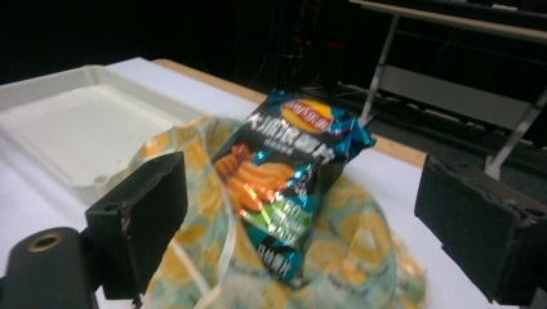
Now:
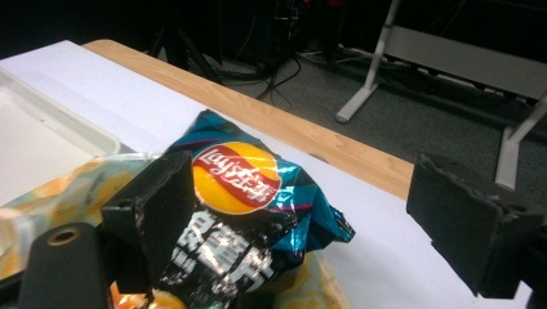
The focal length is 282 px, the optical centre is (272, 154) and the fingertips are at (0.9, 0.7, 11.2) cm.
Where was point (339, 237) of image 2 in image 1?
[368, 143]
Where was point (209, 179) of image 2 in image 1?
[292, 115]
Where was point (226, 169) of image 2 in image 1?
[301, 110]
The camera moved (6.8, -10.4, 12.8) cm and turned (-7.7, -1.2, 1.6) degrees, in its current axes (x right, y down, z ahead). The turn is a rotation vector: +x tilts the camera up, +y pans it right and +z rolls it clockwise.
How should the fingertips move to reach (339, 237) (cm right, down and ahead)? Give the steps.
Match in image 1: (368, 143)
Lens distortion: small
With the camera's turn undone = (368, 143) rotated by (7.7, 1.2, -1.6) degrees = (375, 102)
Shift in y = 102 - 237 = -135 px
Pixels from centre = 102 - 154 = -52 px
Depth = (focal length × move down - pixels from centre × move ahead) / shift = (282 × (-10.4) - (-52) × 12.8) / (-135) = (-2932.8 - (-665.6)) / (-135) = -2267.2 / (-135) = 16.8 cm
Right of the camera = (x - centre x) × depth / focal length = (339 - 272) × 16.8 / 282 = 4.0 cm
Down from the camera = (y - centre y) × depth / focal length = (237 - 154) × 16.8 / 282 = 4.9 cm
Offset = (right, down, depth) - fingertips = (4.0, 4.9, 16.8) - (0.9, 0.7, 11.2) = (3.1, 4.2, 5.6) cm
Between the fingers? no
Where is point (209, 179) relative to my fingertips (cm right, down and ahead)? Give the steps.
Match in image 1: (292, 115)
Lens distortion: small
With the camera's turn undone = (292, 115) rotated by (7.7, 1.2, -1.6) degrees = (297, 75)
Shift in y = 75 - 179 = -104 px
Pixels from centre = 75 - 154 = -79 px
Depth = (focal length × move down - pixels from centre × move ahead) / shift = (282 × (-10.4) - (-79) × 12.8) / (-104) = (-2932.8 - (-1011.2)) / (-104) = -1921.6 / (-104) = 18.5 cm
Right of the camera = (x - centre x) × depth / focal length = (209 - 272) × 18.5 / 282 = -4.1 cm
Down from the camera = (y - centre y) × depth / focal length = (179 - 154) × 18.5 / 282 = 1.6 cm
Offset = (right, down, depth) - fingertips = (-4.1, 1.6, 18.5) - (0.9, 0.7, 11.2) = (-5.0, 0.9, 7.3) cm
Between the fingers? no
